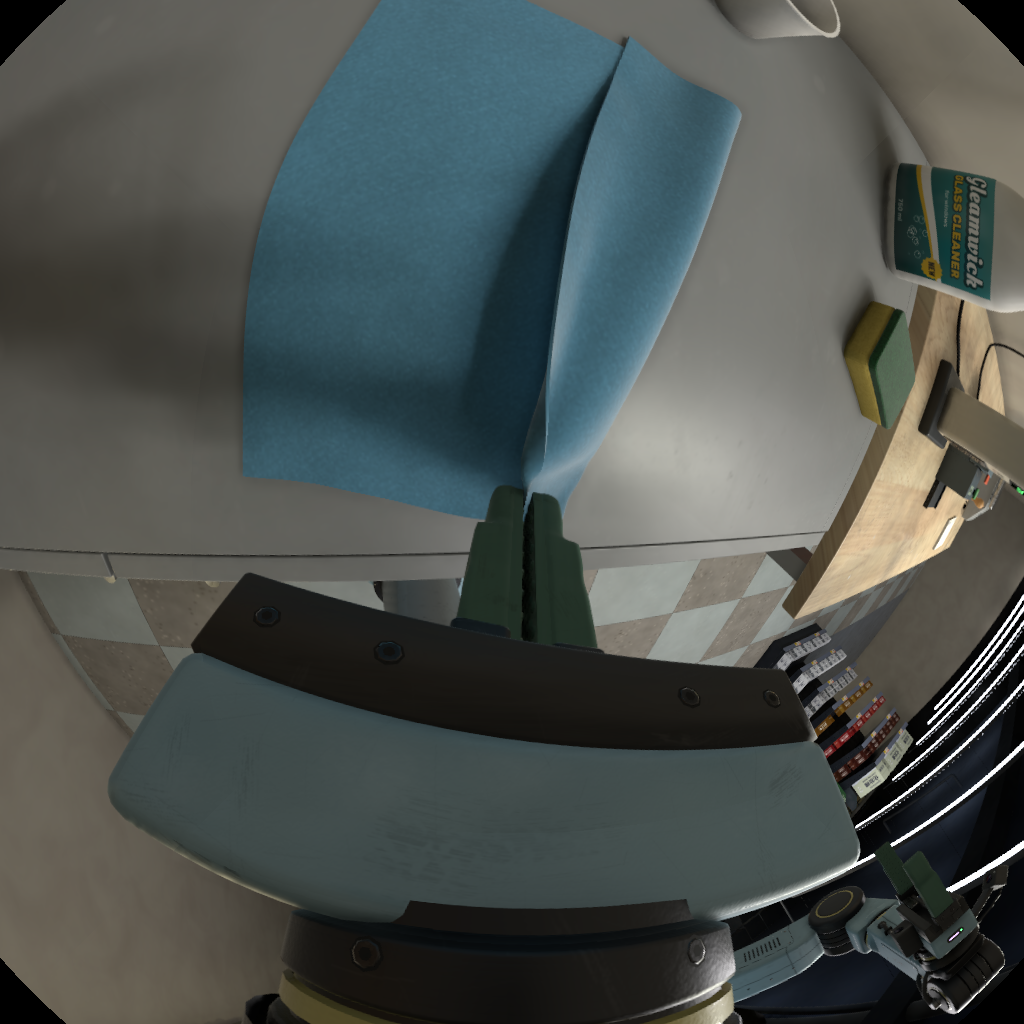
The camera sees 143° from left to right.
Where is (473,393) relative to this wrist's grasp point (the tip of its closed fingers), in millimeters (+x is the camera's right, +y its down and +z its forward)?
(-20, -50, 14)

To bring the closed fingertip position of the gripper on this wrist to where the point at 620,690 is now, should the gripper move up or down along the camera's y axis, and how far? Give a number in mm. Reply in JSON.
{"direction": "down", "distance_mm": 29}

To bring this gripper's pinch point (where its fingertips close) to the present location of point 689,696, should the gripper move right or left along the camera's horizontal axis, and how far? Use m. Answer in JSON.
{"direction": "right", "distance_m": 0.027}

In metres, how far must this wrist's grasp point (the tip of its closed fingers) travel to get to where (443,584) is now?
0.65

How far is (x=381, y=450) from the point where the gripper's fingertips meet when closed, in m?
0.07

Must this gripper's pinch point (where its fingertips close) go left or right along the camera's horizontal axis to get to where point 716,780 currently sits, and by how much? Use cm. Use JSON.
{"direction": "right", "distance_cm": 2.7}

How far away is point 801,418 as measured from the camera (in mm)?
241

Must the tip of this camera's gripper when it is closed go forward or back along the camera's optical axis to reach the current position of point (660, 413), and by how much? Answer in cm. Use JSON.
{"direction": "forward", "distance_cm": 5.0}

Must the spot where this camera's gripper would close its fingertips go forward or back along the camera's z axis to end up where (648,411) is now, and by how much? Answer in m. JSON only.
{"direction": "forward", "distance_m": 0.047}

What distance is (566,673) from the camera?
0.202ft

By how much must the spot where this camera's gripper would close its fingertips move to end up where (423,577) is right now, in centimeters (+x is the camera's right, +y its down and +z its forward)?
(-5.1, 3.5, 6.3)

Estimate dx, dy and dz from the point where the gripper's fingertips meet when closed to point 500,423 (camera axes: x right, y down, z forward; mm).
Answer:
(-9, -39, 26)

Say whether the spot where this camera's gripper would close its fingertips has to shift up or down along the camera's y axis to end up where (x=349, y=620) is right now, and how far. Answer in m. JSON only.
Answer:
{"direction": "down", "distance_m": 0.017}

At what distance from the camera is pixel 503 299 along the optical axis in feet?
0.49

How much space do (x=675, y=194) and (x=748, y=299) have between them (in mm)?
85

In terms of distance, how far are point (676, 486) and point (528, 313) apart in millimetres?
140

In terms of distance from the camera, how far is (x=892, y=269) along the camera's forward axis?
0.18 metres

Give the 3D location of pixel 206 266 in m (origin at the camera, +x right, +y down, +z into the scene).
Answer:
(-0.114, -0.092, 0.103)

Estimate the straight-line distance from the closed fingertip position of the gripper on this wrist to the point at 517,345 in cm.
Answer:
7.0

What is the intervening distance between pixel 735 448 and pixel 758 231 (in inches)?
5.35
